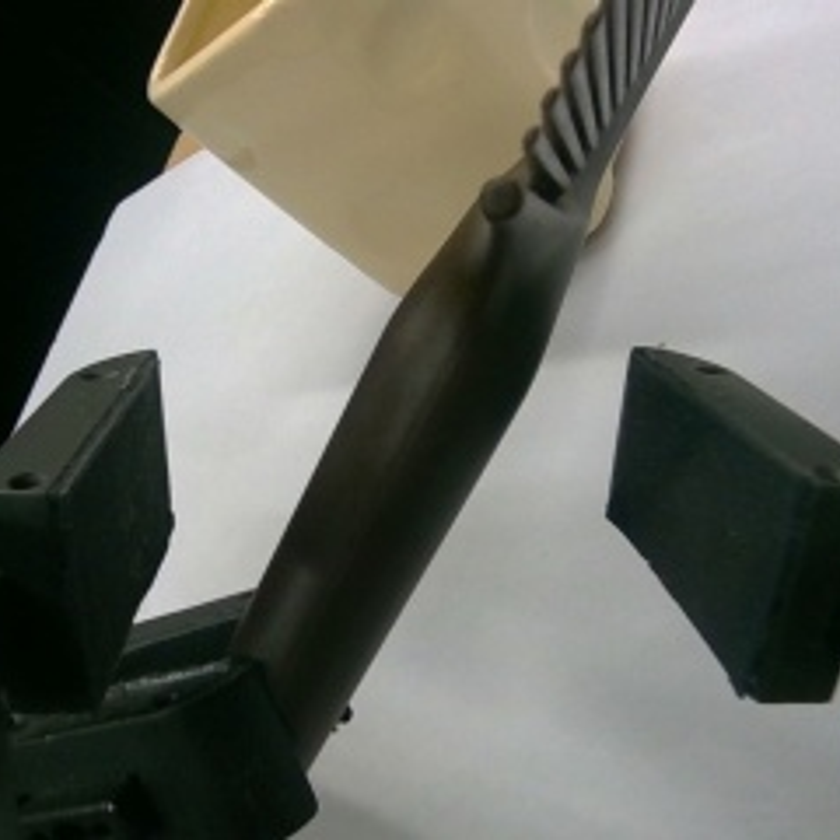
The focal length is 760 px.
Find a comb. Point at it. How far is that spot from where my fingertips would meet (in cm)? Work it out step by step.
Where the fingertips would meet: at (398, 464), depth ≈ 11.2 cm
Comb: at (456, 358), depth ≈ 8.6 cm
Ahead = object depth - fingertip depth = 8.6 - 11.2 = -2.6 cm
Right of the fingertips ≈ 0.4 cm
Down from the fingertips ≈ -1.3 cm
Total distance = sqrt(ahead^2 + right^2 + down^2) = sqrt((-2.6)^2 + 0.4^2 + (-1.3)^2) = 2.9 cm
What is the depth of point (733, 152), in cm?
19.8
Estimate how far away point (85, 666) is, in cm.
7.7
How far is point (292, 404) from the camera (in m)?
0.294
